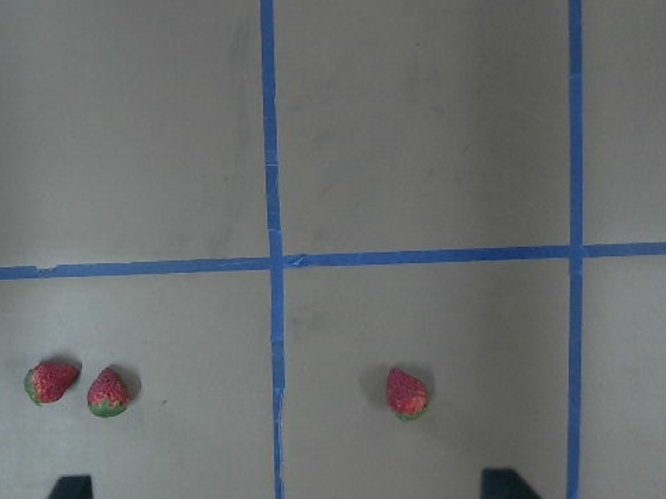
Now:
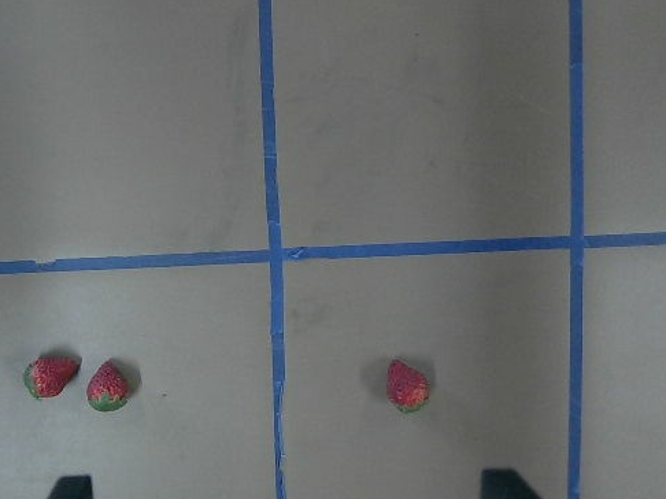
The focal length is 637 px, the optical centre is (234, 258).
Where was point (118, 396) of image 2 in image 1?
[118, 402]
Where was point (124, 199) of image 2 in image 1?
[125, 206]
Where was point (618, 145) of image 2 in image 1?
[617, 156]
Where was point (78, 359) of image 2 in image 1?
[79, 365]
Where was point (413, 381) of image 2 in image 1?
[412, 389]
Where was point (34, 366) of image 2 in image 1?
[35, 372]
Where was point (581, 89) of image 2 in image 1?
[581, 100]
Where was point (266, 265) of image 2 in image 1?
[266, 272]
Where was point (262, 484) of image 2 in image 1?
[261, 491]
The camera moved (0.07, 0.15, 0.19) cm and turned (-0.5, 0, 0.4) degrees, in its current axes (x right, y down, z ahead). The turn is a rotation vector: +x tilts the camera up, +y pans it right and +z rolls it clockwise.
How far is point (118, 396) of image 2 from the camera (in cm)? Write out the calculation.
Same point in image 1: (118, 402)
Lens distortion: small
With the camera's turn undone = (118, 402) rotated by (0.5, 0, -0.4) degrees = (119, 397)
Disparity in x = 119 - 118 = 1 px, too small to triangulate
Depth ≈ 48.5 cm
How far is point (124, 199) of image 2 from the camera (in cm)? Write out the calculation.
Same point in image 1: (125, 206)
Lens distortion: small
With the camera's turn undone = (125, 206) rotated by (0.5, 0, -0.4) degrees = (125, 201)
Disparity in y = 201 - 199 = 2 px, too small to triangulate
Depth ≈ 49.8 cm
